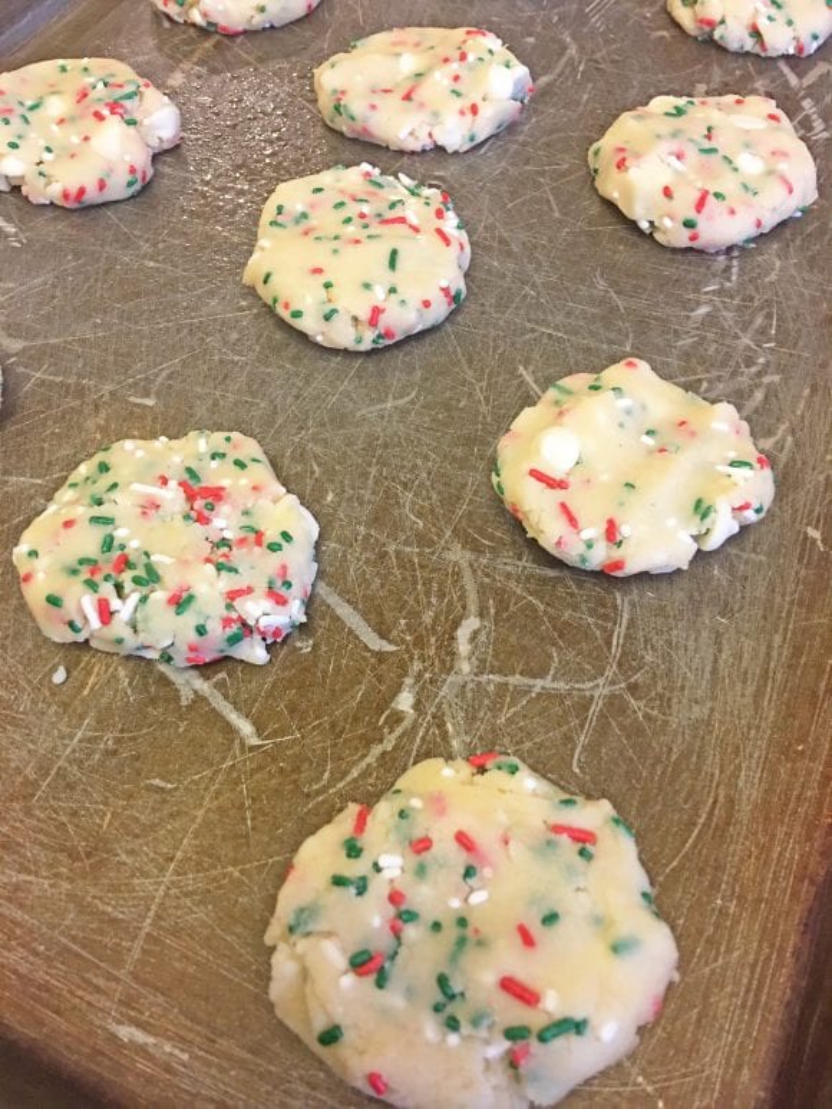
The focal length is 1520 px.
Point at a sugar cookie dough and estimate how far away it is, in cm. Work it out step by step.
Pixel: (172, 553)
Endpoints: (15, 561), (313, 544)
Size in the image = sqrt((313 - 15)^2 + (561 - 544)^2) = 298 px
True size ≈ 5.8 cm
Depth = focal length * true size / size in the image = 1520 * 5.8 / 298 = 29.6 cm
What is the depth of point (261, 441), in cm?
31.9
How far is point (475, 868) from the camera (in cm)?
26.4
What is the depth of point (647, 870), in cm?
27.0
